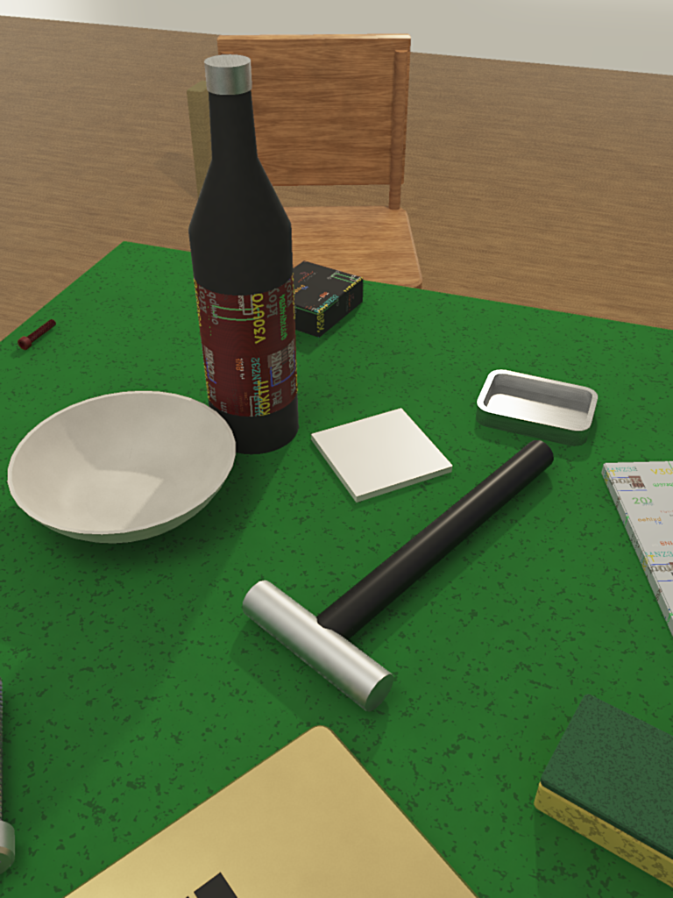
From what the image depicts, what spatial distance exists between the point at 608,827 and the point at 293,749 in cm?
17.4

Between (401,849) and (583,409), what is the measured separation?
1.445 feet

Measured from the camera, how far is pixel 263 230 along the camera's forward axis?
0.598 meters

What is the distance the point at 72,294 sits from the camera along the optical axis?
92.8 cm

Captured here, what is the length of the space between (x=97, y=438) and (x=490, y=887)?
1.466ft

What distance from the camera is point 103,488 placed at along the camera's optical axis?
67.4cm

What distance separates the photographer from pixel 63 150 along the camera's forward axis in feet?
12.070

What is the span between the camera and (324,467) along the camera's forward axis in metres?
0.700

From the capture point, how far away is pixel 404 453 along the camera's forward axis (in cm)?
70.3

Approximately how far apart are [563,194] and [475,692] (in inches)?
122.25

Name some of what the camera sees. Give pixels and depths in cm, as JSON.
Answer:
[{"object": "bottle", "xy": [244, 274], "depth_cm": 60.8}, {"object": "hammer", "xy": [385, 586], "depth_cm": 56.8}]

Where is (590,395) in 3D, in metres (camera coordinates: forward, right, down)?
(0.755, 0.226, -0.048)

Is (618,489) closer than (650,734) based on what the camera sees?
No

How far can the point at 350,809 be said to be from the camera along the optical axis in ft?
1.506

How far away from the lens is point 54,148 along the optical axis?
3.696m

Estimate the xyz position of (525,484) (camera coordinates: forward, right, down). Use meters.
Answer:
(0.663, 0.148, 0.028)

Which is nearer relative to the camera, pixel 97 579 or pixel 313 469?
pixel 97 579

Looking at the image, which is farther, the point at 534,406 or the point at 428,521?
the point at 534,406
